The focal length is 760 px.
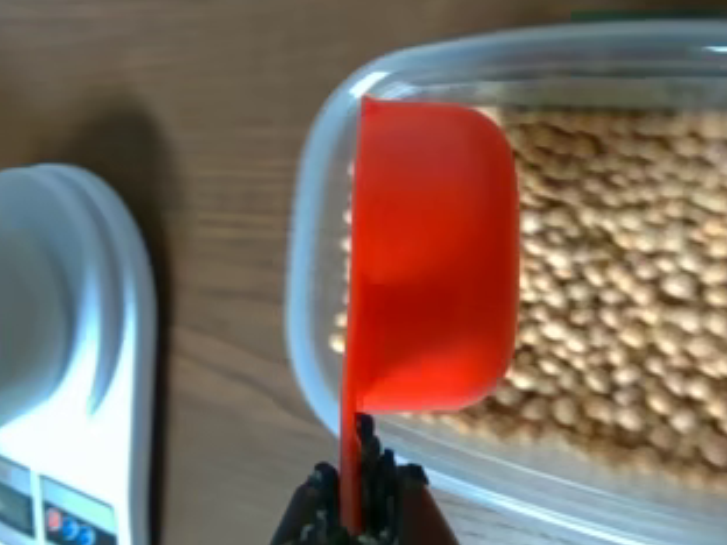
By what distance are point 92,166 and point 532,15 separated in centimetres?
24.7

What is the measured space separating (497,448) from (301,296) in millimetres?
71

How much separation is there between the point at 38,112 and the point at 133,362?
0.570ft

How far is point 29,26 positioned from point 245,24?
17.5 centimetres

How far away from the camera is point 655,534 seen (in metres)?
0.175

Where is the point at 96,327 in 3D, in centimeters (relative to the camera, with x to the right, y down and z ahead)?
(-12.1, 2.5, 33.9)

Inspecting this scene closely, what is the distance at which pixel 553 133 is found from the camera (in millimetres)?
209

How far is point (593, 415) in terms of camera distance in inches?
7.89

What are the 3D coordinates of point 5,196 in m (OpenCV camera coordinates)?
(-0.179, -0.038, 0.372)

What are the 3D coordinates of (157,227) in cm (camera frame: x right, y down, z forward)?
(-10.2, -2.2, 37.0)

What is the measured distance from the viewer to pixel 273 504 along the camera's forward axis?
330mm

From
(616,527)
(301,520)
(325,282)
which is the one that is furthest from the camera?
(325,282)

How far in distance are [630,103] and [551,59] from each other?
1.03 inches

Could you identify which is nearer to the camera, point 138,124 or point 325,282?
point 325,282

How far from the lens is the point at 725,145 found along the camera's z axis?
0.186 m

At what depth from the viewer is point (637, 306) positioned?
0.198m

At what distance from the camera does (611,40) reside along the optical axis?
0.175m

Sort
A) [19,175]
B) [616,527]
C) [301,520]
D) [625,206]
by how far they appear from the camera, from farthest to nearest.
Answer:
[19,175]
[625,206]
[616,527]
[301,520]

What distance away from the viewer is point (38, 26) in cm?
42.6

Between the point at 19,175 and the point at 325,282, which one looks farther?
the point at 19,175

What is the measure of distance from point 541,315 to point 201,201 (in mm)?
195

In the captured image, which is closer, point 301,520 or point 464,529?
point 301,520

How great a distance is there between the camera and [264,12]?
12.95 inches
